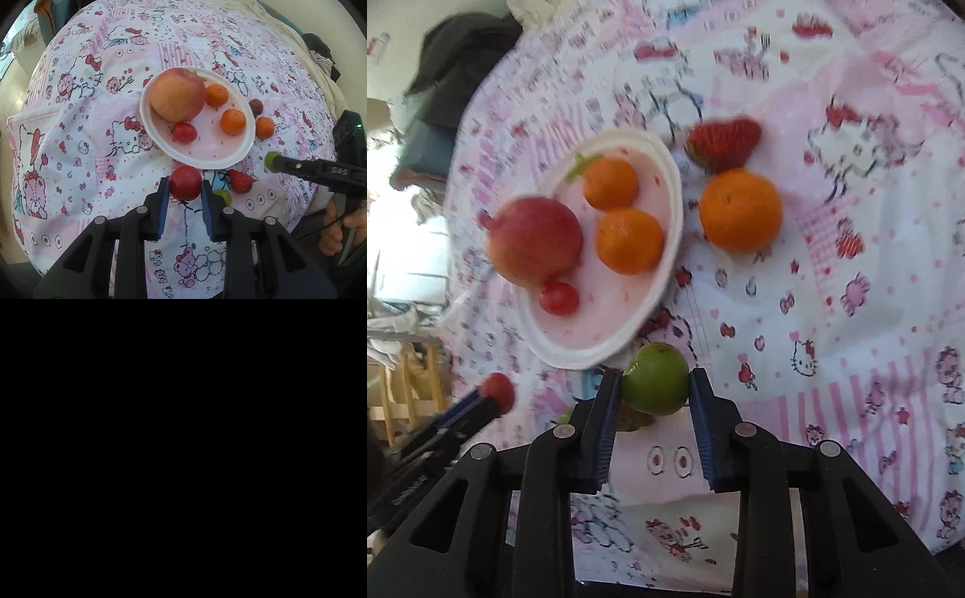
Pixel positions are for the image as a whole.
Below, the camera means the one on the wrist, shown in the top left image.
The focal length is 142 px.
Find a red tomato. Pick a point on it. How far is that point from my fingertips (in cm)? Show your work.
Where the fingertips would meet: pixel (184, 184), depth ≈ 13.1 cm
Red tomato: pixel (185, 182), depth ≈ 12.0 cm
Ahead = object depth - fingertip depth = 12.0 - 13.1 = -1.1 cm
Right of the fingertips ≈ 0.1 cm
Down from the fingertips ≈ -0.4 cm
Straight-line distance = √(ahead² + right² + down²) = √((-1.1)² + 0.1² + (-0.4)²) = 1.2 cm
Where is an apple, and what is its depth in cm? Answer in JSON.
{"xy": [176, 94], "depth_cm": 16.2}
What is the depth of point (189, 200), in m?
0.13
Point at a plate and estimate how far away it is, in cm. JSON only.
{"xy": [236, 161], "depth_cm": 19.7}
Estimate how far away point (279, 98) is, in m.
0.30
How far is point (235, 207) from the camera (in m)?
0.18
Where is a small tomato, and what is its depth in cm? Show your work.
Position in the image: (185, 132)
Edges: (172, 130), (196, 137)
Size in the image = √((196 - 172)² + (137 - 130)²) = 25 px
Physical size ≈ 3.5 cm
Distance from the camera = focal length · physical size / size in the image = 142 · 3.5 / 25 = 19.9 cm
